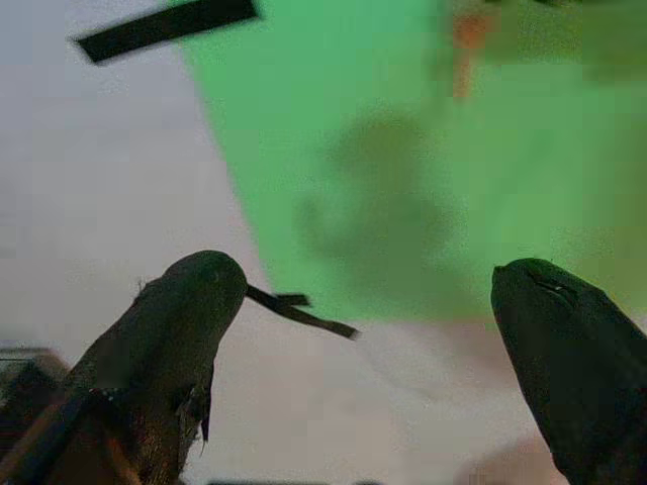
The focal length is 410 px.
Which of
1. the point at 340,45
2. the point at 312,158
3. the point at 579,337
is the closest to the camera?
the point at 579,337

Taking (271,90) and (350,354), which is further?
(350,354)

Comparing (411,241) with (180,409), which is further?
(411,241)

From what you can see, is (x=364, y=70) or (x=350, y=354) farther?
(x=350, y=354)

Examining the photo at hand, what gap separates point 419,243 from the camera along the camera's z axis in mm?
302

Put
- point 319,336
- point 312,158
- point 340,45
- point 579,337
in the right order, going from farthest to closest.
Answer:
point 319,336, point 312,158, point 340,45, point 579,337

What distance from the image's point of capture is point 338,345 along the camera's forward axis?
0.40 m

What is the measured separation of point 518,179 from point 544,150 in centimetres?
2.3

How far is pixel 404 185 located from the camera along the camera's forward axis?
271 millimetres

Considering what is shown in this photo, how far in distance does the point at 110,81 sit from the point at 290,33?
121mm

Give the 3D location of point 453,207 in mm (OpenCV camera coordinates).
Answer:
(85, -23, 276)

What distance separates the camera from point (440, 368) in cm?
39.7

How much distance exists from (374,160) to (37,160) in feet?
0.81

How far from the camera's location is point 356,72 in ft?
0.75

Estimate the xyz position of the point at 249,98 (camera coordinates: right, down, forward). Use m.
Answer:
(-0.047, -0.087, 0.249)

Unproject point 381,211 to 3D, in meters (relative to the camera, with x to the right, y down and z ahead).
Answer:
(0.038, -0.021, 0.289)

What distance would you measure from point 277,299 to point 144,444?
31.0cm

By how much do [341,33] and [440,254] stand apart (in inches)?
6.58

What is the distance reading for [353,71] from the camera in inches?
8.99

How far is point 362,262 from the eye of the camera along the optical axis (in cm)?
32.4

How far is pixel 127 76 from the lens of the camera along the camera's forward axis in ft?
0.82

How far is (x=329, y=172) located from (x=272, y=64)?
0.08m

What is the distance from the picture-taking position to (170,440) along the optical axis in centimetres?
6.6
